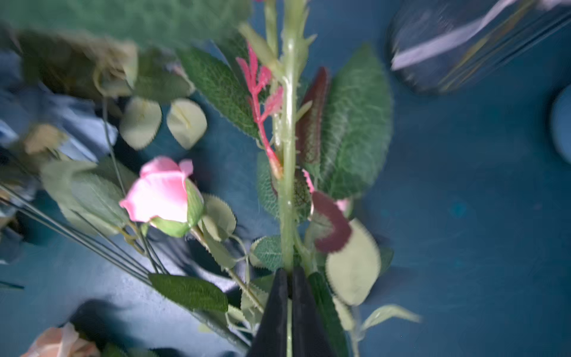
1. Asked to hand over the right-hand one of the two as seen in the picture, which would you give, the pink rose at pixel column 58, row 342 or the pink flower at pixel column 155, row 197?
the pink flower
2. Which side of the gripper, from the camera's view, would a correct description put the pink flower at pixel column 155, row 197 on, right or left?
left
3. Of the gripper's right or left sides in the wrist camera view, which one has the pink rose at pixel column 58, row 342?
left
